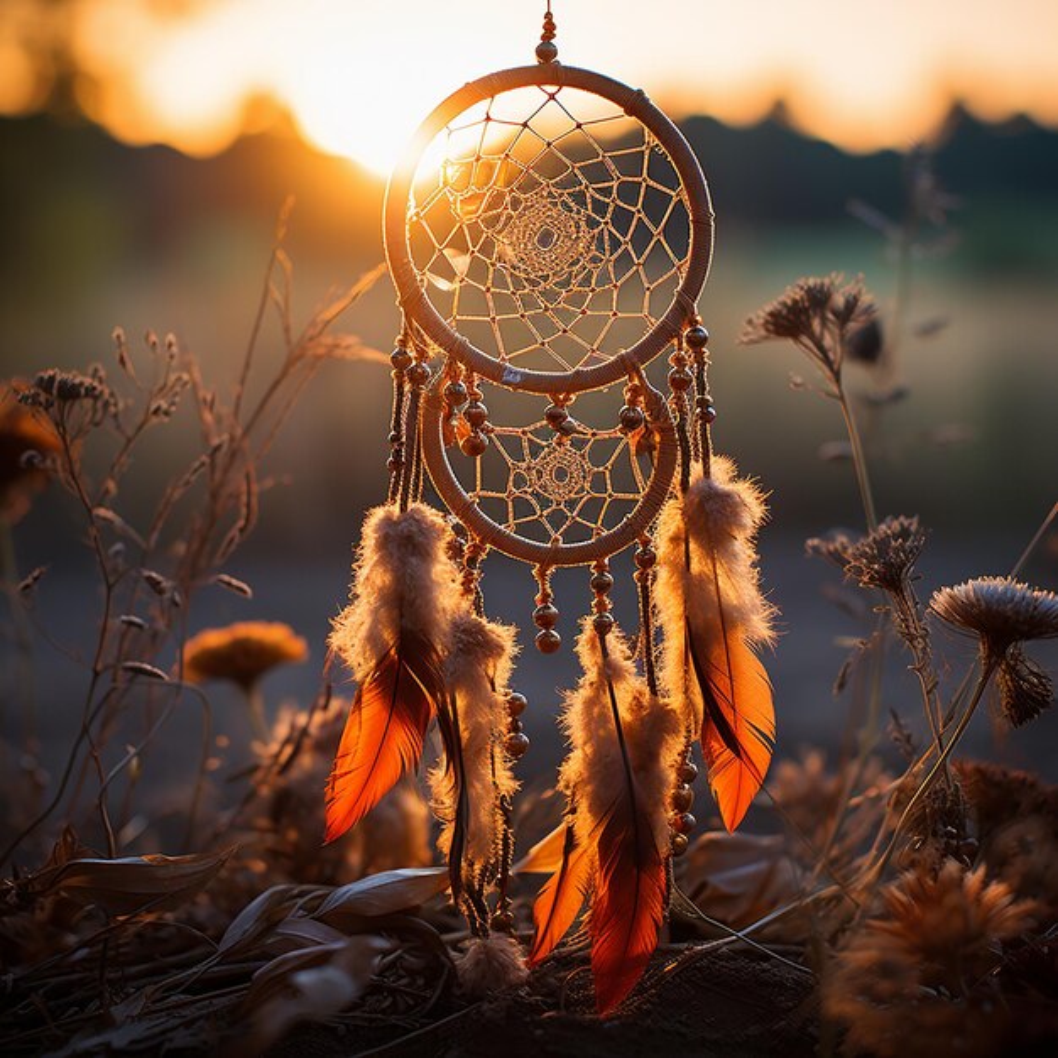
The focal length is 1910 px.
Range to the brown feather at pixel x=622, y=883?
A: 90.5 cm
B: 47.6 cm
A
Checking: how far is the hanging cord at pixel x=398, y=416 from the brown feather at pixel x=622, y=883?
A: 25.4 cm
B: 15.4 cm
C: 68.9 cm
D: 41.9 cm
A
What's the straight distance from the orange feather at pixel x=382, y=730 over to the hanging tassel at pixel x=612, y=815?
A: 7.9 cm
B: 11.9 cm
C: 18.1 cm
B
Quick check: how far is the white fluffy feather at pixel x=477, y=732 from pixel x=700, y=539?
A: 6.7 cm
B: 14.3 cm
B
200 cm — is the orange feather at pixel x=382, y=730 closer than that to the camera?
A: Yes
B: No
A
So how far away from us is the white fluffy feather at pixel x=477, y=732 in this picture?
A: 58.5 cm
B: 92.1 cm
B
